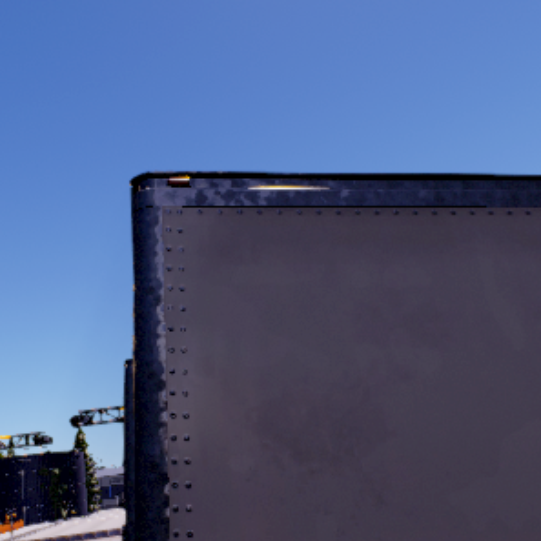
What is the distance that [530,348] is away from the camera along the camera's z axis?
3.59 metres

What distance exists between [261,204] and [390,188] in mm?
851

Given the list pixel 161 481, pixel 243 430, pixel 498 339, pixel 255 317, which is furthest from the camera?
pixel 498 339

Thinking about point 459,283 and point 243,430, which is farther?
point 459,283

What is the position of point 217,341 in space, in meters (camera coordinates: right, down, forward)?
(-0.31, 0.41, 3.21)

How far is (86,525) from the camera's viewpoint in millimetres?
65156

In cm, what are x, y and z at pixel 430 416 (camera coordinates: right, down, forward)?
(86, 82, 331)

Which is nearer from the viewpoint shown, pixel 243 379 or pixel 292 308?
pixel 243 379

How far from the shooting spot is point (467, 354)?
3.50m

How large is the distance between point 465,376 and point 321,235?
45.0 inches

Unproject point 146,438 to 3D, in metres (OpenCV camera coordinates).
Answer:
(-0.66, 0.90, 2.96)

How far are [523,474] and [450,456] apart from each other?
0.41m

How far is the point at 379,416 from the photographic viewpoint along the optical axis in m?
3.25

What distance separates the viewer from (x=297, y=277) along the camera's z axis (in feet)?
11.3

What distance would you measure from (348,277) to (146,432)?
4.83ft

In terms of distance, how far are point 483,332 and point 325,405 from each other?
1057mm

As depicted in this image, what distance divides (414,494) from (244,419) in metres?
0.98

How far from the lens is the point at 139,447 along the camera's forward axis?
296 centimetres

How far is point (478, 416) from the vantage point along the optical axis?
3.37m

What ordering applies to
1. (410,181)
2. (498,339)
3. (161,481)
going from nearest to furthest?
1. (161,481)
2. (498,339)
3. (410,181)

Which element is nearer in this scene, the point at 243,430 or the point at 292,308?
the point at 243,430

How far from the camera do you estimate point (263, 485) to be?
9.77ft

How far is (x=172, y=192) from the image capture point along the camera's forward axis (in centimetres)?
348
